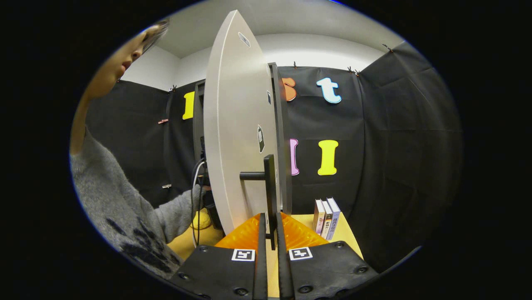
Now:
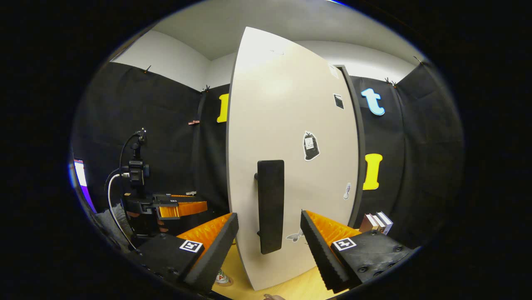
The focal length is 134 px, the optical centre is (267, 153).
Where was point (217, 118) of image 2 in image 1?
[183, 116]
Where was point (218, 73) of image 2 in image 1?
[184, 72]
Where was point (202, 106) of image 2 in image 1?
[170, 105]
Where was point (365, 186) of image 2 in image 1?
[321, 172]
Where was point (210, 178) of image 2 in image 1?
[181, 171]
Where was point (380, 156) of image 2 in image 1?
[335, 143]
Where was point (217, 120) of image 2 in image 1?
[183, 117]
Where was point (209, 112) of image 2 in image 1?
[175, 110]
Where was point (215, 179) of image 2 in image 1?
[185, 172]
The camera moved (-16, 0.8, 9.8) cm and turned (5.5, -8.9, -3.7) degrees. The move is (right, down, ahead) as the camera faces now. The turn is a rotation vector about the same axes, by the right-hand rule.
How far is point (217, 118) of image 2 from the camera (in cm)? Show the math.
Match in image 1: (183, 116)
Lens distortion: too large to triangulate
Depth by eye ≈ 103.1 cm
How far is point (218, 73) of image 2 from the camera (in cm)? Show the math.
Match in image 1: (184, 72)
Lens distortion: too large to triangulate
Depth by eye ≈ 115.8 cm
